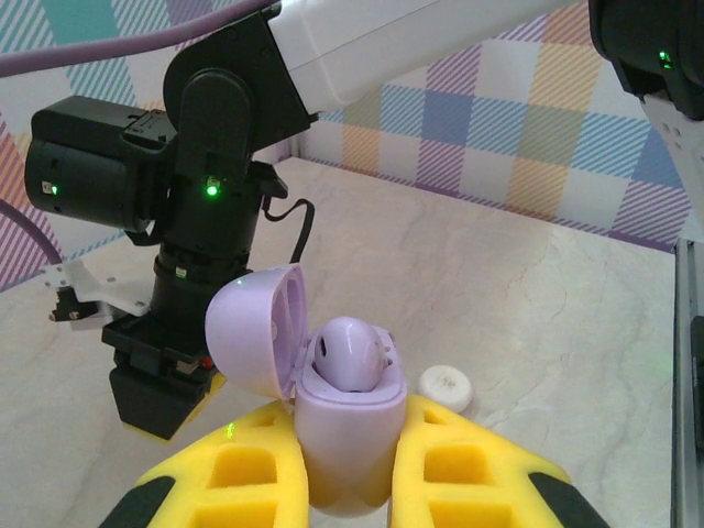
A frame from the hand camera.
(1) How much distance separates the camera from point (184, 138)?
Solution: About 21.3 cm.
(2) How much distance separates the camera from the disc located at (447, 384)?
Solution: About 38.9 cm.
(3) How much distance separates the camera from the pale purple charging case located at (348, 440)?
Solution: About 6.9 cm.
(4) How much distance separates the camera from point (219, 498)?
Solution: About 5.6 cm.
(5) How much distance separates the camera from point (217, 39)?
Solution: About 19.8 cm.
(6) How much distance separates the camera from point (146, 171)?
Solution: About 24.1 cm.
